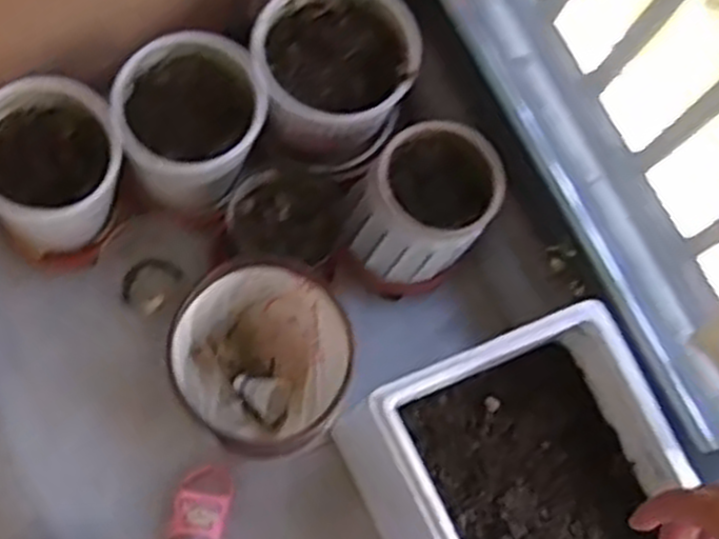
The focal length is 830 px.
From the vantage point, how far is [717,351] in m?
0.634

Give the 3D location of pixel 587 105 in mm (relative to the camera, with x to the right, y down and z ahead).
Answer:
(331, -237, 1409)

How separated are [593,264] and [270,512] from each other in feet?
1.975

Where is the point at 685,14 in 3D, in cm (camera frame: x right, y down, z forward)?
(39.8, -31.2, 121.9)

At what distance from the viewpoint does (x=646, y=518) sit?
50.6 cm

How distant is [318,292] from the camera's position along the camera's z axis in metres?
1.133

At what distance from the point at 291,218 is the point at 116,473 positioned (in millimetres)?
485

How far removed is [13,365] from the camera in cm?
121.7

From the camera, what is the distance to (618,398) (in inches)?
46.78

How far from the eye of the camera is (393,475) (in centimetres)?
107.9

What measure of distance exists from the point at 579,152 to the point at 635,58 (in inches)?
5.92

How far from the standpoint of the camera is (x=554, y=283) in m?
1.337

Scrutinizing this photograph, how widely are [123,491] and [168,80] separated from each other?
2.064 feet

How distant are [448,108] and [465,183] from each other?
16.3cm

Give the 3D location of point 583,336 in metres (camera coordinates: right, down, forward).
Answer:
(0.291, 0.098, 1.198)

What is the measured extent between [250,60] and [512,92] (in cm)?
39.6

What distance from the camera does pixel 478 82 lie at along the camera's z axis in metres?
1.372

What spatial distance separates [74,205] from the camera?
115.5cm
